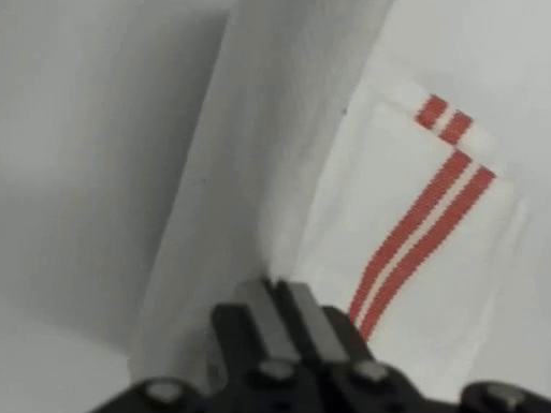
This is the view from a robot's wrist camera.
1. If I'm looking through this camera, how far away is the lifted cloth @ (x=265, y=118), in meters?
Approximately 0.175 m.
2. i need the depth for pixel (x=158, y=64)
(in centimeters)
It's 29.6 cm away.
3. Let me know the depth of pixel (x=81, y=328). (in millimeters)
Its depth is about 312 mm.
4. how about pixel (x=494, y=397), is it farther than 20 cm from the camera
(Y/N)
N
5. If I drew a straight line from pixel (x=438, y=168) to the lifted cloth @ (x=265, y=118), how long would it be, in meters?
The distance is about 0.222 m.
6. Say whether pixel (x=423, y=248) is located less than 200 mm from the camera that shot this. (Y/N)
N
